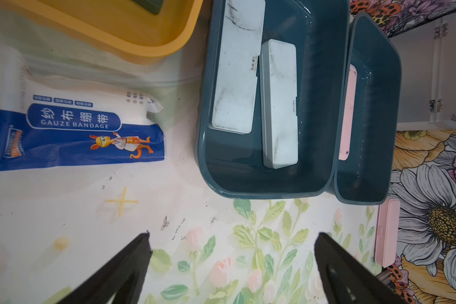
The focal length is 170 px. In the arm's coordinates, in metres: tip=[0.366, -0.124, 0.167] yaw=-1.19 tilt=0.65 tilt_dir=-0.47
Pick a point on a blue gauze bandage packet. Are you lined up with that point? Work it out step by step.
Blue gauze bandage packet: at (66, 121)
Where the gripper would land if lowered vertically: (177, 180)
Error right in the image ~ -0.099 m
Error up in the image ~ 0.069 m
Image right, in the arm's axes = (cos(yaw), sin(yaw)) = (cos(-1.19), sin(-1.19)) = (0.372, -0.928)
Image up, in the arm's axes = (-sin(yaw), cos(yaw)) = (0.928, 0.372)
Move = error right * image right + error up * image up = -0.099 * (0.372, -0.928) + 0.069 * (0.928, 0.372) = (0.027, 0.118) m
New position = tip + move = (0.366, -0.124) + (0.027, 0.118) = (0.393, -0.006) m
Length of the move = sqrt(0.027**2 + 0.118**2) = 0.121 m
Lined up (within 0.02 m)? 0.121 >= 0.02, so no
